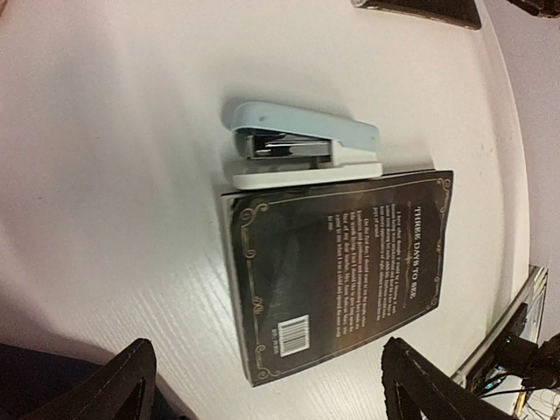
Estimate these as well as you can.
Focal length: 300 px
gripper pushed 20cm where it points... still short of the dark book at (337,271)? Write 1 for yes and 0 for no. 0
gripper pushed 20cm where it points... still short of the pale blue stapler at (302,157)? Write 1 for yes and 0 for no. 0
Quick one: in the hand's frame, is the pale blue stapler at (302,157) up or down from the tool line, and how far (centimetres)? 3.5 up
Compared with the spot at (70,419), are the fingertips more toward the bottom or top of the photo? top
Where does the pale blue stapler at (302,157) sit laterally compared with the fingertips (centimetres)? 1.8 to the right
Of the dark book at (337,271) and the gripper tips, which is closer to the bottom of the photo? the gripper tips
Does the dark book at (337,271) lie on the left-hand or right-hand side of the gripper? right
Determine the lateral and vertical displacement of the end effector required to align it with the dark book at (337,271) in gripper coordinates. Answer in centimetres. 4.6 to the right, then 4.5 down
